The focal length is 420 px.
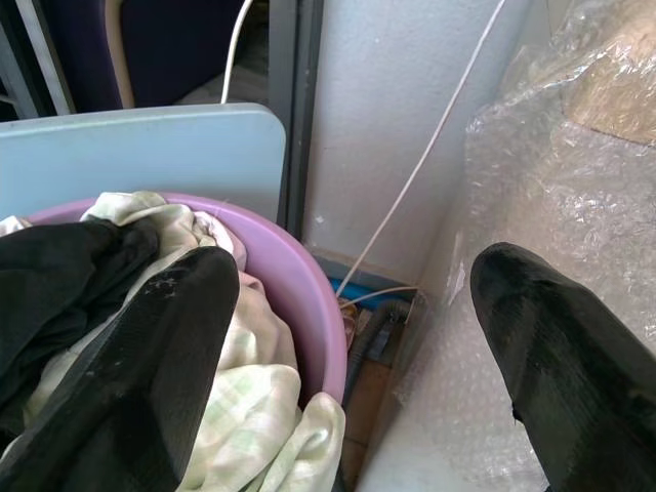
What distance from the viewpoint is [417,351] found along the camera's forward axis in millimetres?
417

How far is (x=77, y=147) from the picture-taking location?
0.396 metres

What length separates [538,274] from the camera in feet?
0.261

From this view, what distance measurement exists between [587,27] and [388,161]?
69.7cm

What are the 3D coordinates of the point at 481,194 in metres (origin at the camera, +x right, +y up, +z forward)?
(0.101, 0.034, 0.282)

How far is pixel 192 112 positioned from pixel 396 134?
52.0 centimetres

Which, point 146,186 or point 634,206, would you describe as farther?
point 146,186

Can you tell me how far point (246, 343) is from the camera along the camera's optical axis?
320 millimetres

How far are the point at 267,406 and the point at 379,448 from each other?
0.373 metres

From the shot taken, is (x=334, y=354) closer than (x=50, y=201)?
Yes

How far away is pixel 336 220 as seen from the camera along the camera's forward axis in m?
1.020

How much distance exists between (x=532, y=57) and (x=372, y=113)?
644 mm

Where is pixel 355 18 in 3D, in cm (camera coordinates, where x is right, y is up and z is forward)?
(4.3, 41.1, 75.6)

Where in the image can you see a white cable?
(429, 145)

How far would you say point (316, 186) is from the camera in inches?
38.55

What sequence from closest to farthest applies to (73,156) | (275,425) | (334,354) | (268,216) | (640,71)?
(640,71) < (275,425) < (334,354) < (73,156) < (268,216)

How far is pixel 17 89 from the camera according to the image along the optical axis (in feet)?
3.371

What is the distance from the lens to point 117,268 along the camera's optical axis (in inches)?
13.03
